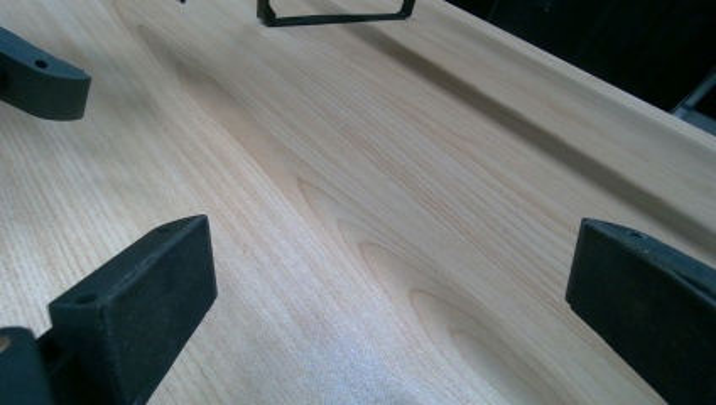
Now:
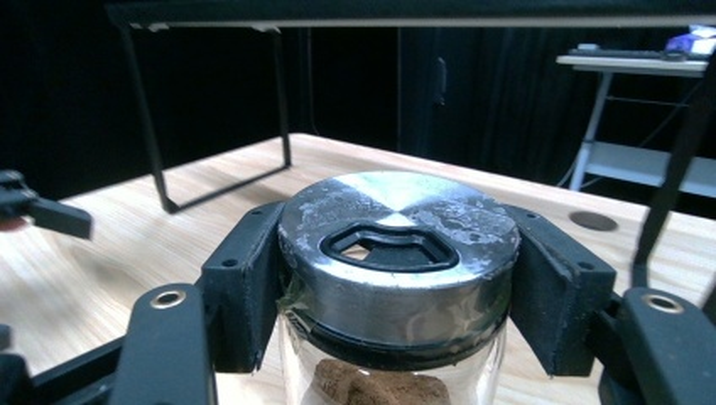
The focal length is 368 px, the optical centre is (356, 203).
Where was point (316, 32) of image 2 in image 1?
out of view
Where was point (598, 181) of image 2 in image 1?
hidden
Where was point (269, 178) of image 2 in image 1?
[383, 21]
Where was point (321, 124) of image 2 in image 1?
out of view
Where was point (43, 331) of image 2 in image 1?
[108, 123]
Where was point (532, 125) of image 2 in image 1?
[624, 72]
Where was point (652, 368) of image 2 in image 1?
on the gripper
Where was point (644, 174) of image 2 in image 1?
out of view
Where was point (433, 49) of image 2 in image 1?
out of view
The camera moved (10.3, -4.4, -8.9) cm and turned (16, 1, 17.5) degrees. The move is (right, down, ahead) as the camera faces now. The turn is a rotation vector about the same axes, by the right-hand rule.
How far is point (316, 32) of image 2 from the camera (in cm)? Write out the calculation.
Same point in image 1: out of view, so can't triangulate
Depth ~ 149.2 cm
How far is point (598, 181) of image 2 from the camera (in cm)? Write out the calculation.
Same point in image 1: hidden, so can't triangulate
Depth ~ 175.1 cm
